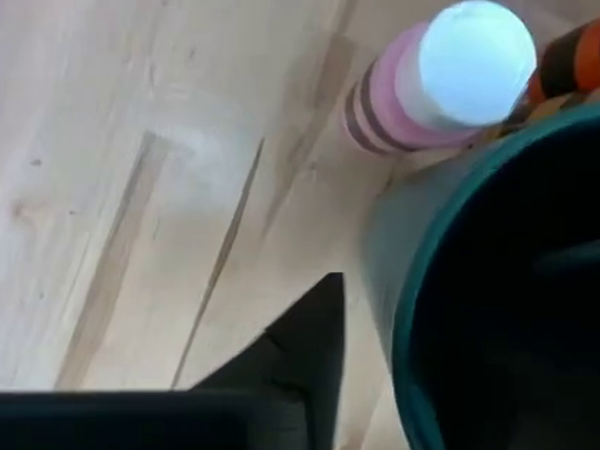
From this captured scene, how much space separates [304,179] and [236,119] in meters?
0.036

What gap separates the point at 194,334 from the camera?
199mm

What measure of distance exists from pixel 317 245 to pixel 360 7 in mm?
100

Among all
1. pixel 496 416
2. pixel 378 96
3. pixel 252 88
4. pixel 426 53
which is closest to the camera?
pixel 496 416

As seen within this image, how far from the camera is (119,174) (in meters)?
0.191

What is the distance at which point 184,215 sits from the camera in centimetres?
19.4

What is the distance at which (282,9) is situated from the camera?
18.7cm

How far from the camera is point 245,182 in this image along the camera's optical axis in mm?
194

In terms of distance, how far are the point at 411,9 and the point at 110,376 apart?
19.6 centimetres

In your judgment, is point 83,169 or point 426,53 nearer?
point 426,53

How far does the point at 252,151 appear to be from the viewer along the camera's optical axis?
193 mm

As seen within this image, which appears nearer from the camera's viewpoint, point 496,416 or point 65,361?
point 496,416

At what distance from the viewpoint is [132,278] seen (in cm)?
19.6

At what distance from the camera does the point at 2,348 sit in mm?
196

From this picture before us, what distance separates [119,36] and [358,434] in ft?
0.635

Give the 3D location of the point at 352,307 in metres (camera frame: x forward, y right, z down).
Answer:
(0.201, 0.023, 0.035)

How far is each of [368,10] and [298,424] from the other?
0.580ft

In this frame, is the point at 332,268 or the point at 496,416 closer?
the point at 496,416

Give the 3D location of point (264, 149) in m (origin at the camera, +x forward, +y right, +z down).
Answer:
(0.193, -0.014, -0.031)

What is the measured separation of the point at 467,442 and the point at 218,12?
0.174 metres

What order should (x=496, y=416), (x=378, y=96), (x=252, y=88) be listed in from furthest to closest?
(x=252, y=88), (x=378, y=96), (x=496, y=416)

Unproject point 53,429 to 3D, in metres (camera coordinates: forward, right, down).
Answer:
(0.035, -0.018, 0.015)

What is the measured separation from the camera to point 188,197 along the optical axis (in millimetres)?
193
